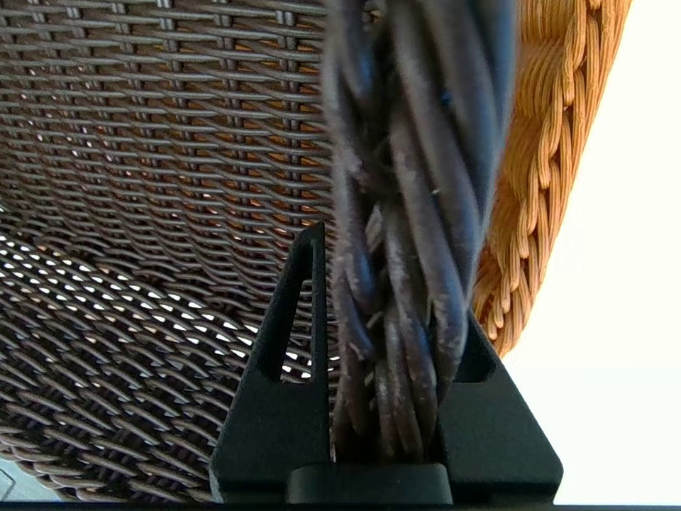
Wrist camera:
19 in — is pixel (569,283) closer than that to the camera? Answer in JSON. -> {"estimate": true}
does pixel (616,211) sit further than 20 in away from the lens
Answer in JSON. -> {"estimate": false}
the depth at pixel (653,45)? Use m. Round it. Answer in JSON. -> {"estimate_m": 0.23}
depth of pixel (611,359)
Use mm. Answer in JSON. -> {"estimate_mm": 295}
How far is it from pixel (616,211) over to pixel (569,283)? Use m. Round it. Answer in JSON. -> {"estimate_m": 0.05}
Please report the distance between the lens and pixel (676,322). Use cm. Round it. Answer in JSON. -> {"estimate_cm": 27}
